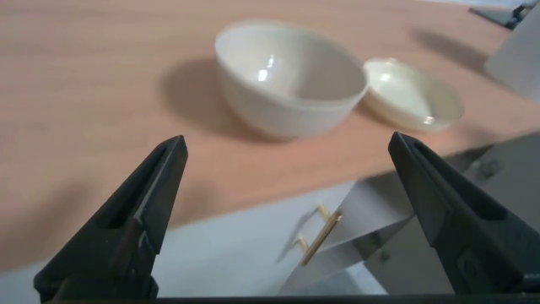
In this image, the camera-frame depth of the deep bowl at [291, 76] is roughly 28 cm.
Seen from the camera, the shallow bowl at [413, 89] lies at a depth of 38 cm.
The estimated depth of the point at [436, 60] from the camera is 51 cm.
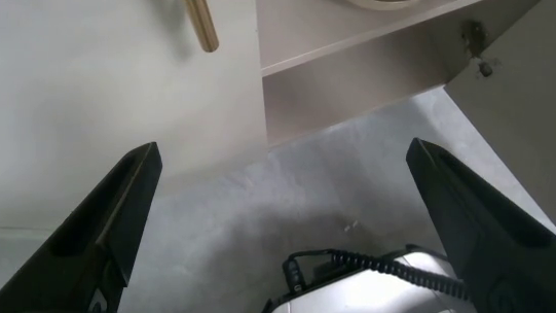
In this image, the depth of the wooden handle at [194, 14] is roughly 18 cm.
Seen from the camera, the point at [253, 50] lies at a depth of 27 cm.
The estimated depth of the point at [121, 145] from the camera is 33 cm.
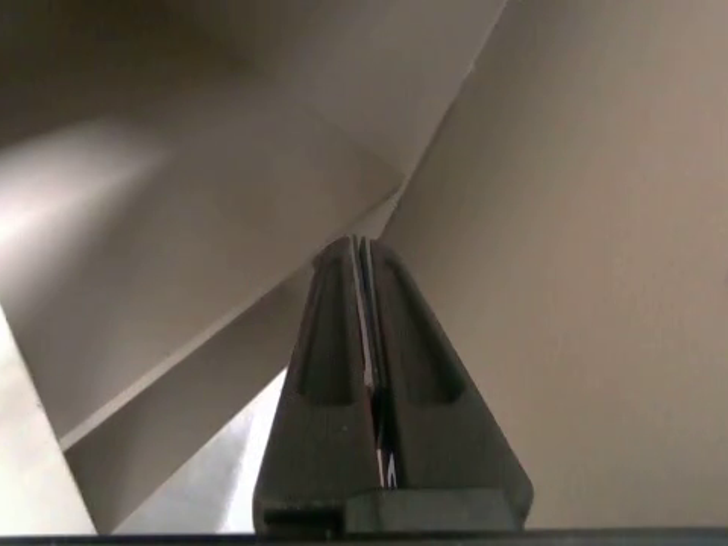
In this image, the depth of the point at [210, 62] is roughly 48 cm.
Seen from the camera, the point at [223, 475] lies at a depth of 66 cm.
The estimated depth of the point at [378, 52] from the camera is 42 cm.
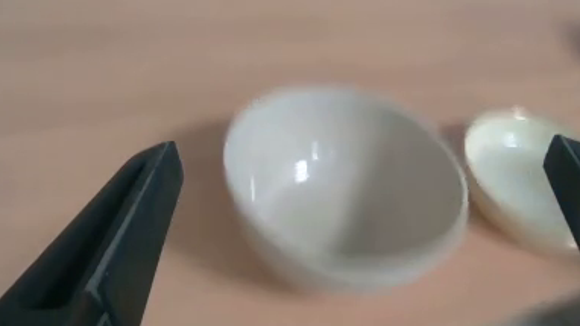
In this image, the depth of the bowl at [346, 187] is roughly 31 cm.
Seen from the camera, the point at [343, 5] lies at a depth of 54 cm.
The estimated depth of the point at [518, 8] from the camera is 63 cm.
